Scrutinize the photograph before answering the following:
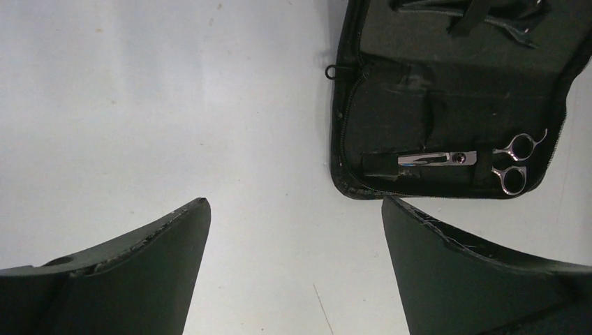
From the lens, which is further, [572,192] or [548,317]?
[572,192]

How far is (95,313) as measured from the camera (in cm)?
6.7

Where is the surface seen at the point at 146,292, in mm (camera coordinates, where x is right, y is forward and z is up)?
(-45, 88, -37)

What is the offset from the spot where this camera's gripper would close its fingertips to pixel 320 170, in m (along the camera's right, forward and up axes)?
(0.018, 0.078, 0.017)

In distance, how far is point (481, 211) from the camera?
0.900ft

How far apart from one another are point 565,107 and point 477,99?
89mm

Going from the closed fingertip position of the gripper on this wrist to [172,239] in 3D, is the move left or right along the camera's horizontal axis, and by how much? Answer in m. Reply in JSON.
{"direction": "left", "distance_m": 0.043}

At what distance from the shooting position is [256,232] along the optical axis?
0.222 meters

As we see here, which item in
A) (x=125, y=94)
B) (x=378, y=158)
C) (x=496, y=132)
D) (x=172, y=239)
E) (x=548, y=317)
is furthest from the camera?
(x=496, y=132)

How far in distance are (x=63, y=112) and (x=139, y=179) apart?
5.8 cm

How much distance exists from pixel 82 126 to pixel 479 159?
29.3cm

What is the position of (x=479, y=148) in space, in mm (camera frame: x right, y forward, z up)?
(153, 252, 17)

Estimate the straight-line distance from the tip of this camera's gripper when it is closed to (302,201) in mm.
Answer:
79

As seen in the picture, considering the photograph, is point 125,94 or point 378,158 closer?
point 125,94

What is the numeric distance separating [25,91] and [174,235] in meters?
0.148

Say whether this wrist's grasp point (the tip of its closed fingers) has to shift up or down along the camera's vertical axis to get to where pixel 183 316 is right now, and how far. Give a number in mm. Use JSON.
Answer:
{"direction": "down", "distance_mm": 39}

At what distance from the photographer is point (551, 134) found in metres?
0.267

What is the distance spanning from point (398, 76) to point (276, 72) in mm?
91

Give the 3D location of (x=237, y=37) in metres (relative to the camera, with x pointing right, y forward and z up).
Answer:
(-0.040, 0.198, 0.086)

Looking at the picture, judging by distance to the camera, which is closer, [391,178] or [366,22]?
[366,22]

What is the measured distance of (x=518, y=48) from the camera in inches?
9.15

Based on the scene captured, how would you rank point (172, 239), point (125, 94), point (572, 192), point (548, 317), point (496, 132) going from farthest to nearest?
point (572, 192) > point (496, 132) > point (125, 94) > point (172, 239) > point (548, 317)

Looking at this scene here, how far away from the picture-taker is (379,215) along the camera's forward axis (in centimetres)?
24.7

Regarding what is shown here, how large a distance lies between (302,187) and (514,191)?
0.191 meters

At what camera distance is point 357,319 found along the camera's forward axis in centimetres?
25.7

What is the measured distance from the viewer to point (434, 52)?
220 millimetres

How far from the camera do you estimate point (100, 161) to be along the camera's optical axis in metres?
0.189
